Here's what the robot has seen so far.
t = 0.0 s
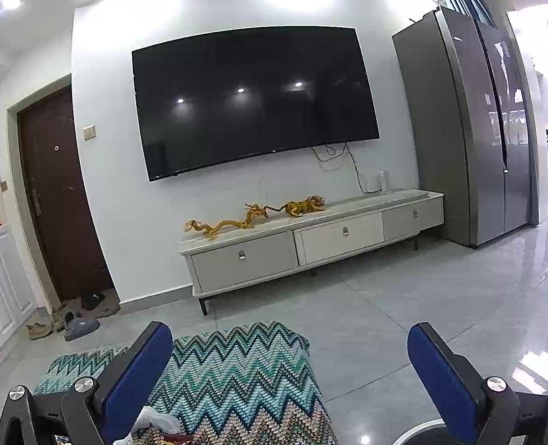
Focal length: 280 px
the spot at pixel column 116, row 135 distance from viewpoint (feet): 5
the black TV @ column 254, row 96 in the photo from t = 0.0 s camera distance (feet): 5
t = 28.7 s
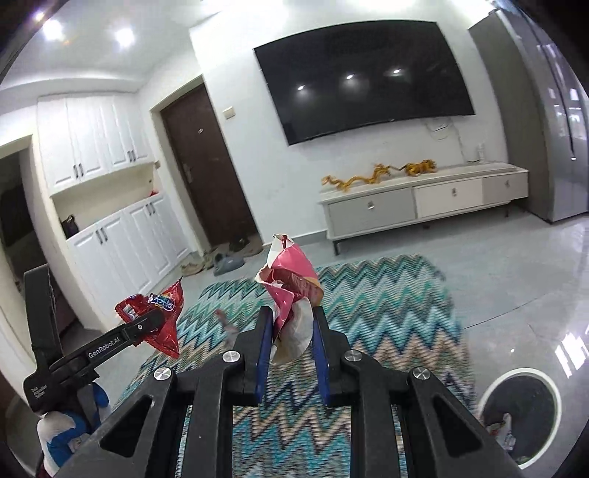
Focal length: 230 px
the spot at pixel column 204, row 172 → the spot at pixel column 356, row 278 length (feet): 8
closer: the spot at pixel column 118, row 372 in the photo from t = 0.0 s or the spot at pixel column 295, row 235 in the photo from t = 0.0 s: spot at pixel column 118, row 372 in the photo from t = 0.0 s
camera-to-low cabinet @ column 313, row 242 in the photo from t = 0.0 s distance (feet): 5
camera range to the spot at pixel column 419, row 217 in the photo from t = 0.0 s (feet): 6
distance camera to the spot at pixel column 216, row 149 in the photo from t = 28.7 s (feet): 7
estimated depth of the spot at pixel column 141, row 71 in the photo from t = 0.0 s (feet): 5
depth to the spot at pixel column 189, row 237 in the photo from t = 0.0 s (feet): 6
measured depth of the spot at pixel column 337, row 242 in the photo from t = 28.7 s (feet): 5
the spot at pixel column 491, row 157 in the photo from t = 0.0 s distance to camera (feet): 5
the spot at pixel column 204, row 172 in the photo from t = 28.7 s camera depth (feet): 8
